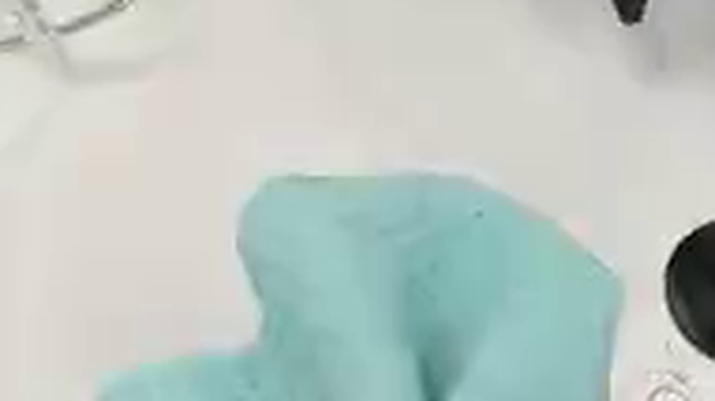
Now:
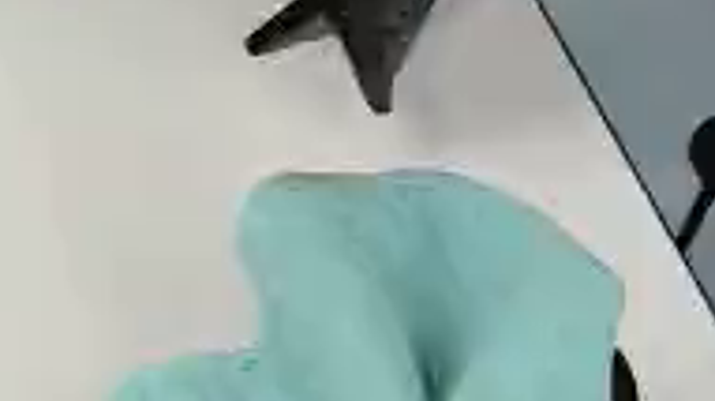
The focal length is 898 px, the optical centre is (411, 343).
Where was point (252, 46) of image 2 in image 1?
out of view
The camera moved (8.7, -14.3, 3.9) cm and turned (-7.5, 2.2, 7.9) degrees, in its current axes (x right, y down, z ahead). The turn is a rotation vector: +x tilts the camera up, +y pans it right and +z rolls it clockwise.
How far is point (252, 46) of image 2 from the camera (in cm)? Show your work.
Match in image 1: out of view, so can't triangulate
Estimated depth ≈ 48.5 cm
